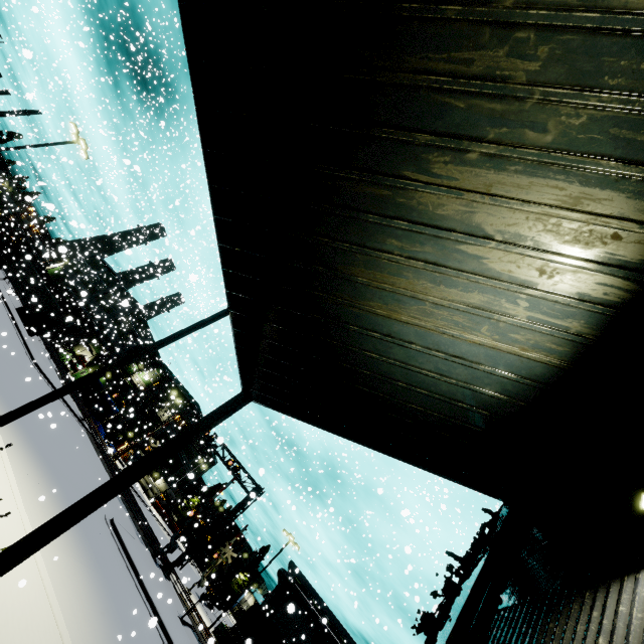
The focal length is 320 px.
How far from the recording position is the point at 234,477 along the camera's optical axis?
28.0 m

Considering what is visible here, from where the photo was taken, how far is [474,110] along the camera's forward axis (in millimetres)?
3113

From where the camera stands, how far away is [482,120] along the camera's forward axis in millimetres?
3137

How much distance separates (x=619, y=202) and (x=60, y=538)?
15.8 metres

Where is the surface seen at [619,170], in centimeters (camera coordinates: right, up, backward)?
(276, 140, -298)

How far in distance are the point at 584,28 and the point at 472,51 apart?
81 centimetres

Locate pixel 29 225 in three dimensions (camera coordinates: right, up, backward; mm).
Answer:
(-72171, 23726, -79500)

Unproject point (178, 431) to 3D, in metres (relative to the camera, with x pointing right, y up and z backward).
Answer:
(-28.53, -21.72, -64.06)

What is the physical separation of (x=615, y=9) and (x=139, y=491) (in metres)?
60.0

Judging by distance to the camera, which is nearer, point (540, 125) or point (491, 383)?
point (540, 125)

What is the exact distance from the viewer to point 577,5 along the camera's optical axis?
2.50m

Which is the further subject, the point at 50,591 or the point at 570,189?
the point at 50,591

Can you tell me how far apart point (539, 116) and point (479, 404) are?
13.4 feet

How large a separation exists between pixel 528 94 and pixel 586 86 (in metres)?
0.42

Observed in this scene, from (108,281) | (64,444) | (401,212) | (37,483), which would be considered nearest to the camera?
(401,212)

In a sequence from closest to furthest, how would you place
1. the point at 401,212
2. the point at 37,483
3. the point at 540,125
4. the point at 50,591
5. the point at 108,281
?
the point at 540,125
the point at 401,212
the point at 50,591
the point at 37,483
the point at 108,281

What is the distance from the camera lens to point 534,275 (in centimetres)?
381

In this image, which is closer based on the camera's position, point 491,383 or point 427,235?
point 427,235

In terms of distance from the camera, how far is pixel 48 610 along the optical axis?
669cm

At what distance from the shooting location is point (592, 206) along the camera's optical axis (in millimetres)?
3221

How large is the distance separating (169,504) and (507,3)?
260 feet

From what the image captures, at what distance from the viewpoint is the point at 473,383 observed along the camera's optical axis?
515 cm

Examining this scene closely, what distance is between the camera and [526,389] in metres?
4.83
